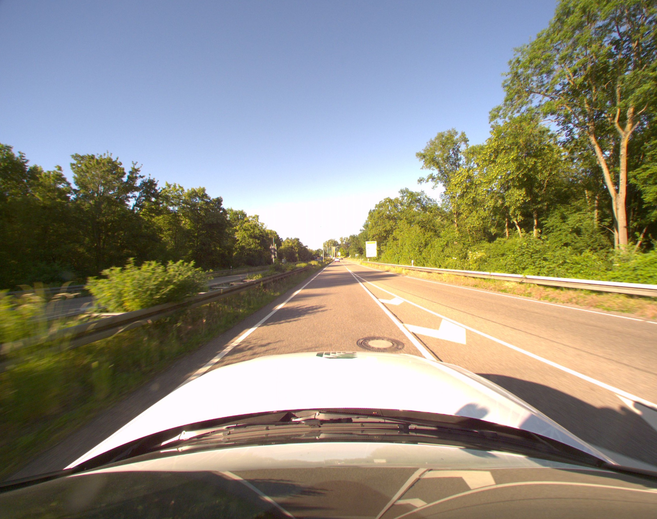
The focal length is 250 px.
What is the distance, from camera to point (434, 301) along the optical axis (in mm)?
8683

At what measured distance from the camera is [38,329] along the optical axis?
2.91m

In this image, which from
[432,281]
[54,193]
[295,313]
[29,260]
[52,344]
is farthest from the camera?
[54,193]

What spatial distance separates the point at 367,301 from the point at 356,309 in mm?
1608

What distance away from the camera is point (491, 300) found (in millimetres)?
8958

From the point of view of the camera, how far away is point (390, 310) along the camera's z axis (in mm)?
7269

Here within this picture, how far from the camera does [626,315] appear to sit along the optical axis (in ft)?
21.8

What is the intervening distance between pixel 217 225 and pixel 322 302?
34.2m

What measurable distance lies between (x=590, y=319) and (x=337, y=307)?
651cm

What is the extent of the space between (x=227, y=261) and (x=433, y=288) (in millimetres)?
37195

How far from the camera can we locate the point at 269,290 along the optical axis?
396 inches

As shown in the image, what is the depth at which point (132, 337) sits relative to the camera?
4214mm

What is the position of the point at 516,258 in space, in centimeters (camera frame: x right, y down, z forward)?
(1124, 4, 1504)

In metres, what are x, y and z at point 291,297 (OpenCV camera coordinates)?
(-1.69, 1.60, 10.13)

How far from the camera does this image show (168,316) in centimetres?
503

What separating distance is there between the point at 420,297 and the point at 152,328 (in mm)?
8430

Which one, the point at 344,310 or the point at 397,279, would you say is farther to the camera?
the point at 397,279

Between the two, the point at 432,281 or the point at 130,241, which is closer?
the point at 432,281

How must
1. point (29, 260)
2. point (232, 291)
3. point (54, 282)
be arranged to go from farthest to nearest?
1. point (29, 260)
2. point (54, 282)
3. point (232, 291)

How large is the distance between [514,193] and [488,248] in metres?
16.9

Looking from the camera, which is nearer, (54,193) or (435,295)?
(435,295)

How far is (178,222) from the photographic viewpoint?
34.3 metres

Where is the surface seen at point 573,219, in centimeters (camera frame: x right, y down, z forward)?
(2752, -439, 2815)
